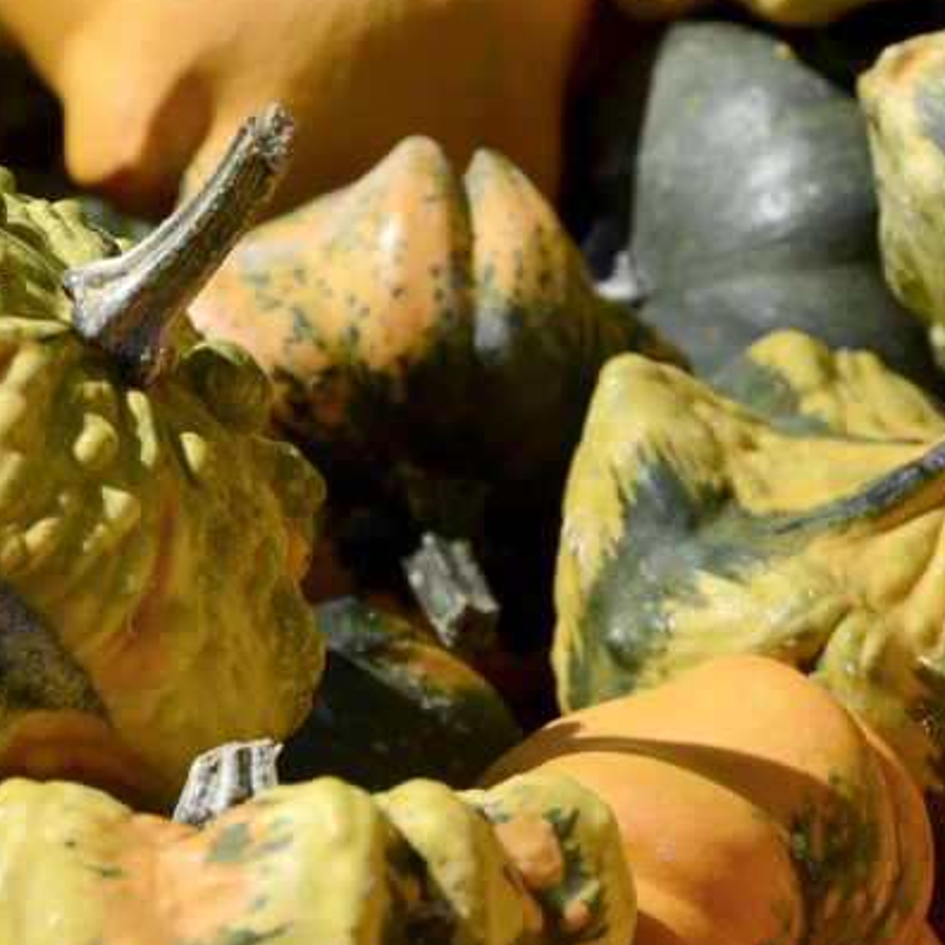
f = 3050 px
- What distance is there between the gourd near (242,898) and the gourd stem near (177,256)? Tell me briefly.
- 9 cm or so.
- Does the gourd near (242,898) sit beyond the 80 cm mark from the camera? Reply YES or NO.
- NO
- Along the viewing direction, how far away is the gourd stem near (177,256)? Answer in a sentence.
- The camera is 40 cm from the gourd stem near (177,256).
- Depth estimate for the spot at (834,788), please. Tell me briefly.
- Estimated at 42 cm.
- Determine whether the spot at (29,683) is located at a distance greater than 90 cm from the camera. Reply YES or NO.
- NO
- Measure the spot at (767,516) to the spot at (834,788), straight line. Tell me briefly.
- approx 8 cm
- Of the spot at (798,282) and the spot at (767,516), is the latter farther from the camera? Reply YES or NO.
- NO
